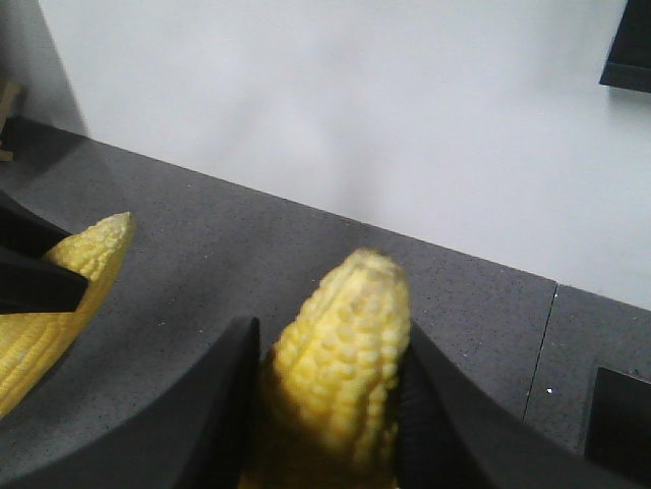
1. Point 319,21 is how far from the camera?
roughly 55.7 cm
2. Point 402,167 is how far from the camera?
roughly 64.3 cm
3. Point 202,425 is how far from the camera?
roughly 7.1 cm
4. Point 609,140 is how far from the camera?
roughly 49.8 cm
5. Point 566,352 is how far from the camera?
roughly 57.8 cm
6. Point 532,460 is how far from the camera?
roughly 6.6 cm
